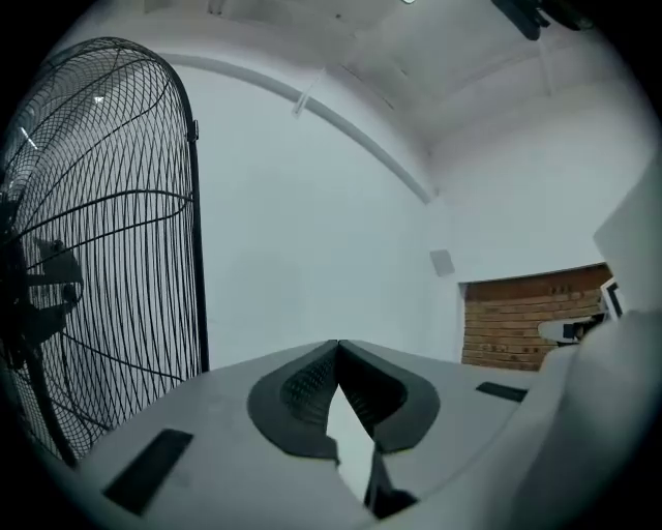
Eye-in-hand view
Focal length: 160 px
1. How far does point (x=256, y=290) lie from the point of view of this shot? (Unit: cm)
41.2 cm
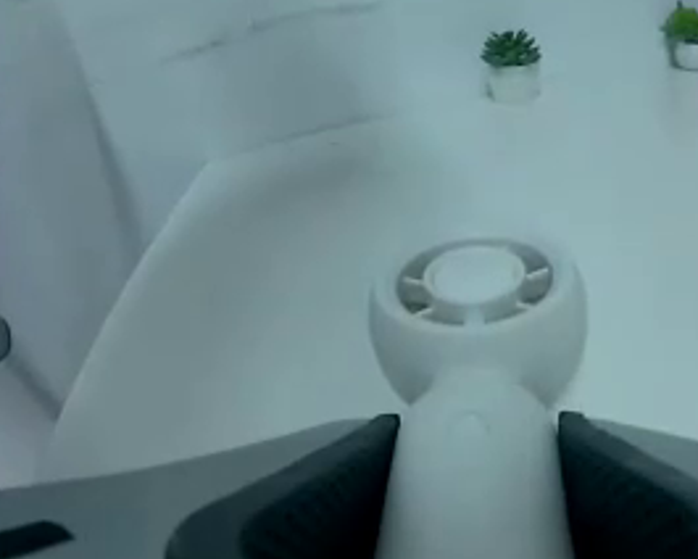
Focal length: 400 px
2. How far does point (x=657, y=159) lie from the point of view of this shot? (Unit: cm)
23.3 cm
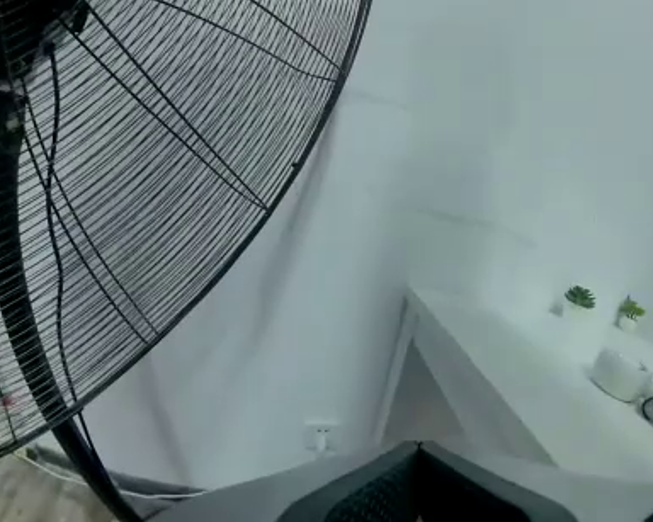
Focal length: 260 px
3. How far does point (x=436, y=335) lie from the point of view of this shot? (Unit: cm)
29.7 cm
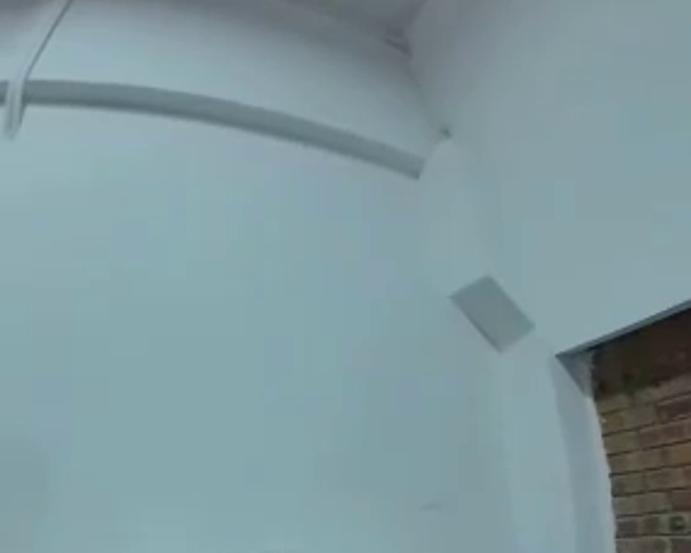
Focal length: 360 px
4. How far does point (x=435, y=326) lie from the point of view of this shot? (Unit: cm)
100.3 cm
